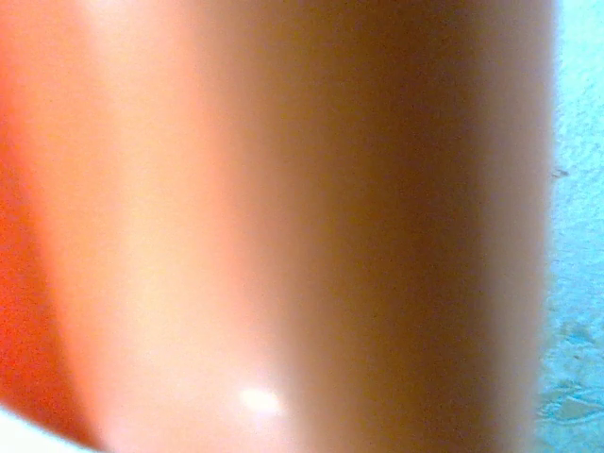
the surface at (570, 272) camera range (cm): 6.7
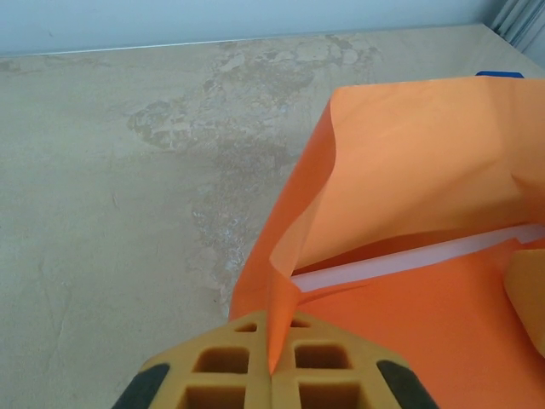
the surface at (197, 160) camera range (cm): 33.7
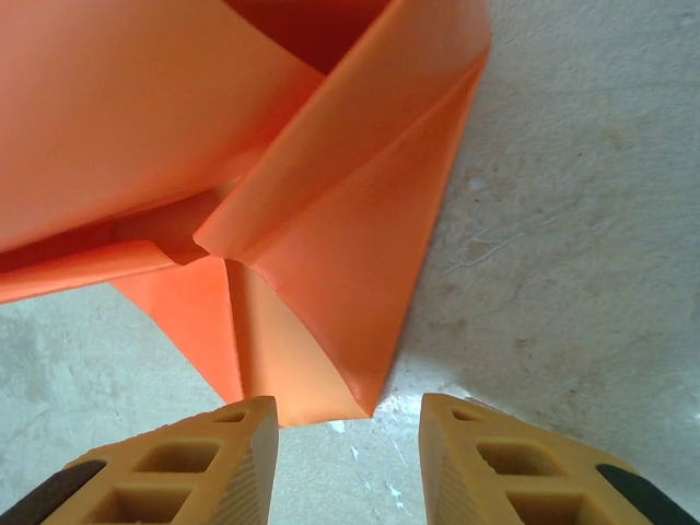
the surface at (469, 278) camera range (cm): 9.7
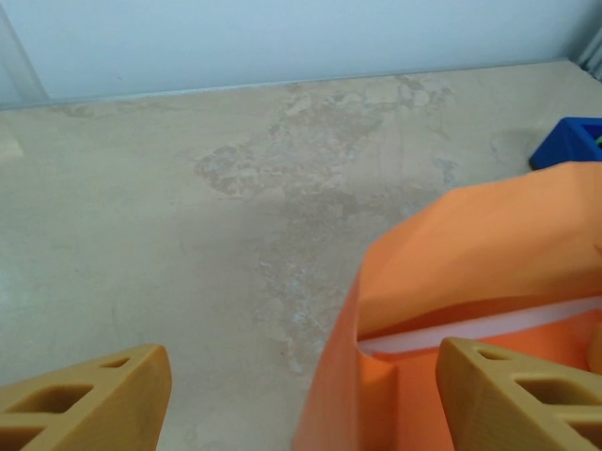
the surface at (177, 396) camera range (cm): 25.5
